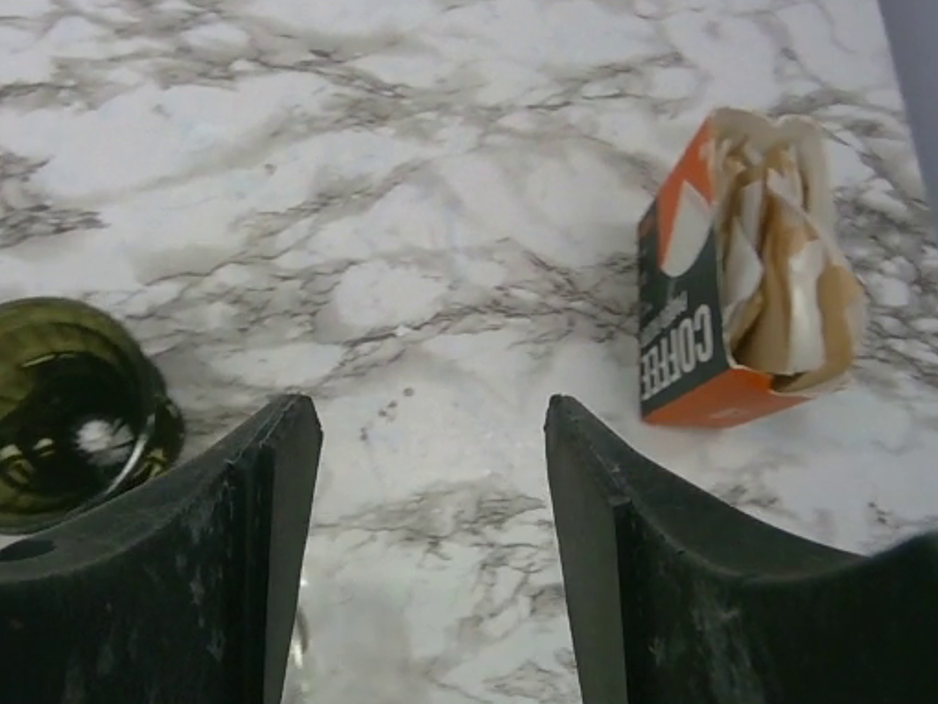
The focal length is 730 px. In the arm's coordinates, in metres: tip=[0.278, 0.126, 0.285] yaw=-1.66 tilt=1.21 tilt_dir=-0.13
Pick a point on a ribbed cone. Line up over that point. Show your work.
Ribbed cone: pixel (37, 411)
Spot straight below the gripper: (394, 517)
Offset right in the picture ≈ -0.189 m
Offset up in the picture ≈ 0.051 m
Picture right, in the arm's axes = (cos(yaw), sin(yaw)) = (cos(-1.66), sin(-1.66)) = (-0.089, -0.996)
Picture up, in the arm's axes = (-sin(yaw), cos(yaw)) = (0.996, -0.089)
Move = offset right · picture right + offset up · picture up = -0.189 · (-0.089, -0.996) + 0.051 · (0.996, -0.089) = (0.068, 0.184) m
New position = tip + move = (0.278, 0.126) + (0.068, 0.184) = (0.346, 0.310) m
Length of the move = √(0.068² + 0.184²) = 0.196 m
Lined up before moving (within 0.02 m)? 0.196 ≥ 0.02, so no
